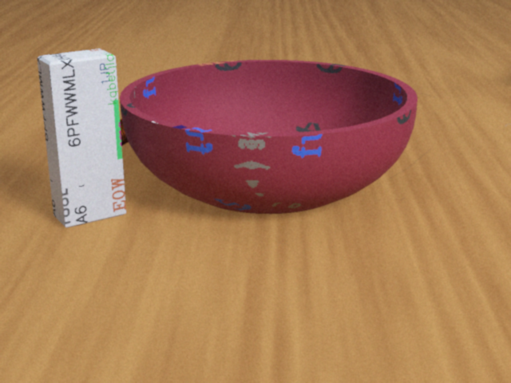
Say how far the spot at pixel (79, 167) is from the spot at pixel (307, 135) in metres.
0.077

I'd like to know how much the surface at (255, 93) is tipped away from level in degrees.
73

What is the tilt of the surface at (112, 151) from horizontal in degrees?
90

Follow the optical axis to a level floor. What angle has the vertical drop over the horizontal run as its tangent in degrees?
22

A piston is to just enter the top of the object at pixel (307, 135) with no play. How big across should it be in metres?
0.101

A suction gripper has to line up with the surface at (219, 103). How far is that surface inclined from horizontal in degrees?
66

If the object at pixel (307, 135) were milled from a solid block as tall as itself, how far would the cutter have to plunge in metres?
0.033

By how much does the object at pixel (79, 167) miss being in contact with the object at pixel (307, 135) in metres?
0.005

